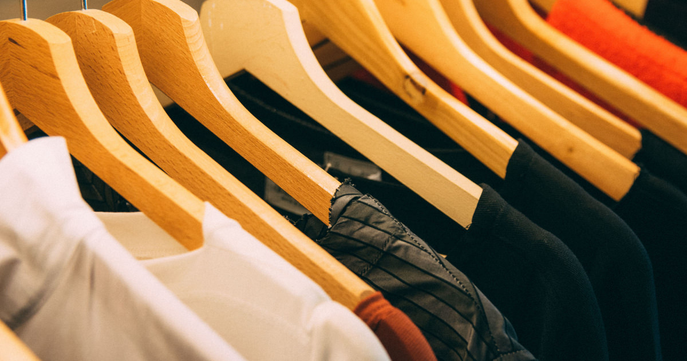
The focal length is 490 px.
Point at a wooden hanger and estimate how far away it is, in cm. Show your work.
Location: (182, 155)
Edge pixels: (55, 15), (352, 306)
Apparent size = √((352 − 55)² + (306 − 15)²) = 416 px
Real size ≈ 12.8 cm
Depth = focal length × real size ÷ apparent size = 490 × 12.8 ÷ 416 = 15.1 cm
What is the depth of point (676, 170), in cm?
19.2
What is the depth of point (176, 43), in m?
0.16
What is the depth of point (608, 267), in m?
0.17
